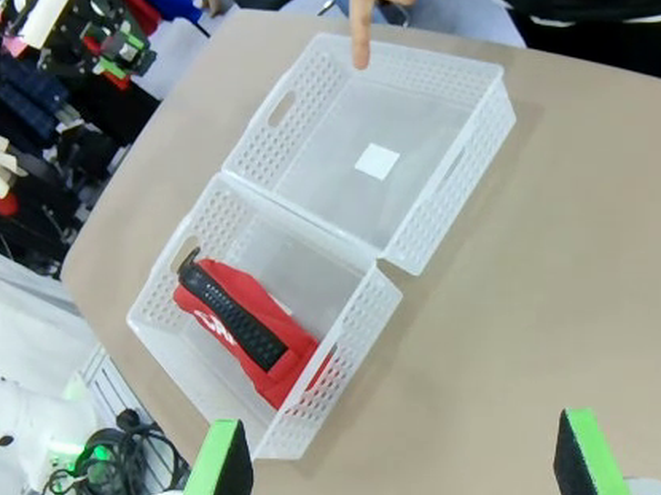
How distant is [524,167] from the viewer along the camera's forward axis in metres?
0.53

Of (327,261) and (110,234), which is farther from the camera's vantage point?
(110,234)

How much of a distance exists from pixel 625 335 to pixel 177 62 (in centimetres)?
308.8

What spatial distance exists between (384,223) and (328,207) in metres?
0.09

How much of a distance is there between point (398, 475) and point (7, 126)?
1.87 m

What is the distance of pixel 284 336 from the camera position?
52.1 centimetres

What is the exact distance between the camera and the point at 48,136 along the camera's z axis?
1851mm

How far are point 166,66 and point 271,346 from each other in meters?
3.01

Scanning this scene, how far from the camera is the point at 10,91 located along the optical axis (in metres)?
1.67

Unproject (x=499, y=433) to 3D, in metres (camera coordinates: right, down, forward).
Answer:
(0.134, 0.151, 0.435)

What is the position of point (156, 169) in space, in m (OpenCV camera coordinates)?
(-0.291, -0.130, 0.934)

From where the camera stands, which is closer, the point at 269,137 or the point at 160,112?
the point at 269,137

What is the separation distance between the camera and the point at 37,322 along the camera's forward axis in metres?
1.88

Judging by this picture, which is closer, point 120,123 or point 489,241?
point 489,241

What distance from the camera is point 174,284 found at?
0.70 meters

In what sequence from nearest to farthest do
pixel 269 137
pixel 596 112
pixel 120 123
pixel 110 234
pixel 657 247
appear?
pixel 657 247
pixel 596 112
pixel 269 137
pixel 110 234
pixel 120 123

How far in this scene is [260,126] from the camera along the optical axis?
0.69 m

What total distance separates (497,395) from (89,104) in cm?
188.9

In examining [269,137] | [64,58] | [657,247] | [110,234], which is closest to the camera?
[657,247]

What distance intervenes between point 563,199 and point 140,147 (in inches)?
30.60

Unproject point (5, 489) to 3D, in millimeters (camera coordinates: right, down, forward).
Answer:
(-1290, 915, 1869)

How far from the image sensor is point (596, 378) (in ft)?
1.34

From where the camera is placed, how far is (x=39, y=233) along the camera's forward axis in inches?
99.27
